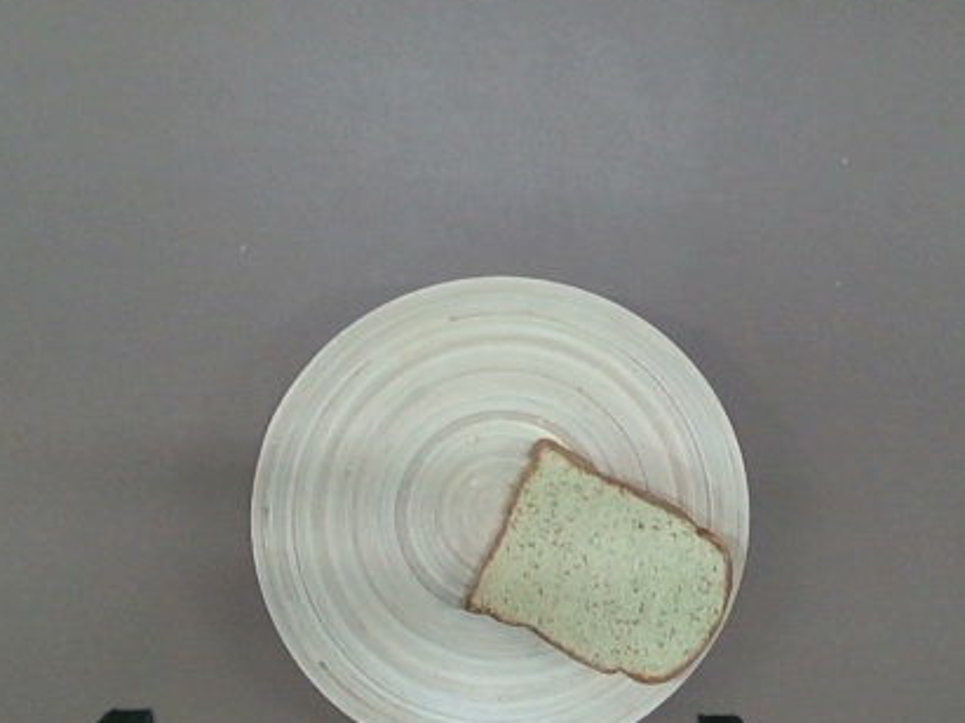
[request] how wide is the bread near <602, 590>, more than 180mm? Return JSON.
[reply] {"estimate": false}
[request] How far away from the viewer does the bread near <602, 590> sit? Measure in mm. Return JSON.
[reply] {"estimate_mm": 548}
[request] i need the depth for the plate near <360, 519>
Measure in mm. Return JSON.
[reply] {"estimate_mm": 565}
